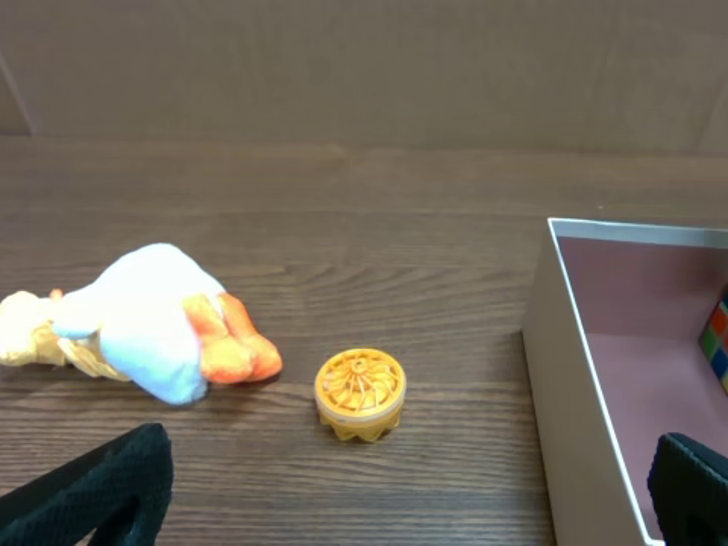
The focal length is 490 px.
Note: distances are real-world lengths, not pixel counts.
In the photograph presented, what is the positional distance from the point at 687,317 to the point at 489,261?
0.504 ft

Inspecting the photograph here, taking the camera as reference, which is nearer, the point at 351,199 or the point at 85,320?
the point at 85,320

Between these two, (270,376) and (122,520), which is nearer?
(122,520)

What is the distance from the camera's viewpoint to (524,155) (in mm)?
580

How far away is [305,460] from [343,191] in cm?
30.5

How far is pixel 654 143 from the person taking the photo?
57.4 cm

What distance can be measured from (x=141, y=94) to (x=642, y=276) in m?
0.560

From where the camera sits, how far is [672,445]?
0.083 metres

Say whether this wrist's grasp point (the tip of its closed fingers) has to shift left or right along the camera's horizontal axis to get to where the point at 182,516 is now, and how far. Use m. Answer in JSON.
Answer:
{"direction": "left", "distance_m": 0.096}

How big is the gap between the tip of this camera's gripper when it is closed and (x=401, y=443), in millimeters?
189

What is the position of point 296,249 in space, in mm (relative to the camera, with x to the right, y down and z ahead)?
(-56, -20, 428)

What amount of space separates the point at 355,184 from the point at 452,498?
0.350 meters

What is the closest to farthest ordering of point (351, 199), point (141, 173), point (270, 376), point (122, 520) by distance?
point (122, 520)
point (270, 376)
point (351, 199)
point (141, 173)

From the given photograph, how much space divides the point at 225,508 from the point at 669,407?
25.9 cm

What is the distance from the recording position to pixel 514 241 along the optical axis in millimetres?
432

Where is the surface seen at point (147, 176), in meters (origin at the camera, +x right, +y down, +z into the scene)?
(-0.225, -0.101, 0.543)

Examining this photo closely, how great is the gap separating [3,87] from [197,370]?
0.519 meters

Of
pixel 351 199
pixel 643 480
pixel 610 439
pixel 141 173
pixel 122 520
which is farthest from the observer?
pixel 141 173

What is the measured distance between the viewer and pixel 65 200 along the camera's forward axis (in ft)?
1.647

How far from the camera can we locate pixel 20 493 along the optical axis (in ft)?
0.231

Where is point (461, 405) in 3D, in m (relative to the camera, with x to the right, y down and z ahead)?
(0.059, 0.080, 0.291)

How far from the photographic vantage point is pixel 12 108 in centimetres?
61.4

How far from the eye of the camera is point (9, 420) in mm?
296

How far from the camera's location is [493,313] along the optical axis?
1.169ft

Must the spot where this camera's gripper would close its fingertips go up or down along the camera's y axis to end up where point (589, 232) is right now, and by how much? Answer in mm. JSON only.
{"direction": "up", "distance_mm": 58}

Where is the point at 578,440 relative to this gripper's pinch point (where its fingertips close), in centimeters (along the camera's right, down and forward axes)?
(8.4, 3.8, 10.9)
